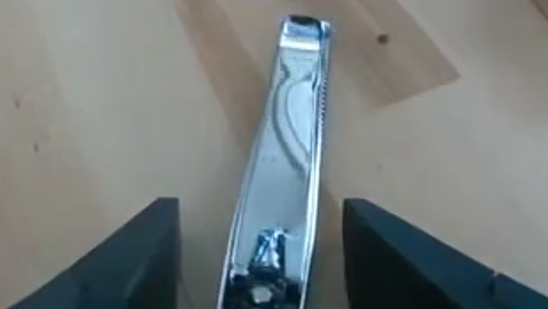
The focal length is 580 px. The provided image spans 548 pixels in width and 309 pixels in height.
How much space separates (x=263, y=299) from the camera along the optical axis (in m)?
0.097

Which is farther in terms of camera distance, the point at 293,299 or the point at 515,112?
the point at 515,112

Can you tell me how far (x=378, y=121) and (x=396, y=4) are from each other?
0.124 ft

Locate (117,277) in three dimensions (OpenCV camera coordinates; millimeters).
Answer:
(-20, 15, 71)

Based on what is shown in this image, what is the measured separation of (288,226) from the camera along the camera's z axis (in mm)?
103

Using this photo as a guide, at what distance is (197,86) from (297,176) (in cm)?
3.6

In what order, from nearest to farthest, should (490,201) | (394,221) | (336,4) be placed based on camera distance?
1. (394,221)
2. (490,201)
3. (336,4)

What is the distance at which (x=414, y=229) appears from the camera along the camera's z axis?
0.308 feet

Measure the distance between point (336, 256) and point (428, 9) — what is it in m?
0.073

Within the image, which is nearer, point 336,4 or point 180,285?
point 180,285

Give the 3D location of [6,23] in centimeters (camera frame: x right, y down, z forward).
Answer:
(-6.6, -3.2, 13.4)

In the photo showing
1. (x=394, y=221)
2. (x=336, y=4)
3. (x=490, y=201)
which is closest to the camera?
(x=394, y=221)

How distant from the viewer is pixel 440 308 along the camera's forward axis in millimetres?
73

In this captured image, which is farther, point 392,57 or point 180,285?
point 392,57

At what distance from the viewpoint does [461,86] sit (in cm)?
13.7

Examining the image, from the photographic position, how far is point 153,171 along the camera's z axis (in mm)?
118

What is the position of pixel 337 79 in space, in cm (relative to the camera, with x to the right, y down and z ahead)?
(1.4, -1.8, 13.5)

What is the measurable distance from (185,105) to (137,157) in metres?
0.017

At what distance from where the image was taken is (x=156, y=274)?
3.12 inches

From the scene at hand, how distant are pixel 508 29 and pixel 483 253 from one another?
0.062 m

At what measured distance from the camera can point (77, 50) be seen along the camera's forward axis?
0.132 metres

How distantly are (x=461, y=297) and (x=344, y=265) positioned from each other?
1.46 inches

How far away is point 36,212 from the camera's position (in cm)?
11.0
